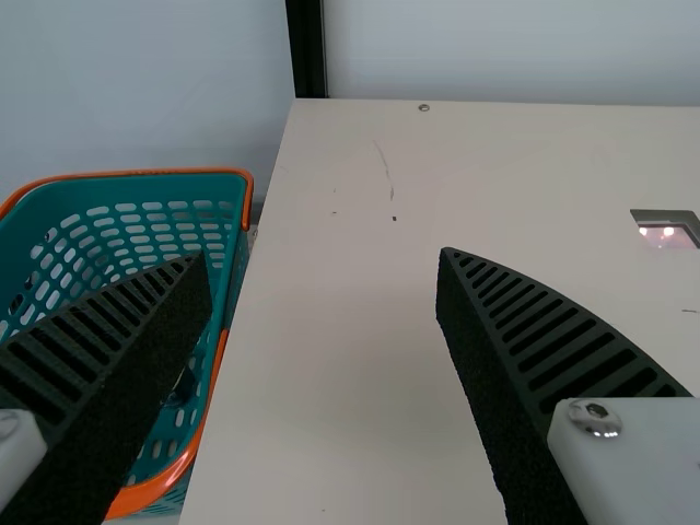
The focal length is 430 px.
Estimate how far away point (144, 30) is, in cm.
55.4
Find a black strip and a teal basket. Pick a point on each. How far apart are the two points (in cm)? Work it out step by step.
Black strip: at (312, 27), depth ≈ 50.2 cm
Teal basket: at (77, 234), depth ≈ 54.6 cm
Offset in the image plane ≈ 39.2 cm
Depth offset = 54.6 - 50.2 = 4.4 cm
Straight-line distance = √(offset in the image plane² + depth offset²) = √(39.2² + 4.4²) = 39.4 cm
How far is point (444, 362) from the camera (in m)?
0.313
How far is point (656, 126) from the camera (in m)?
0.516
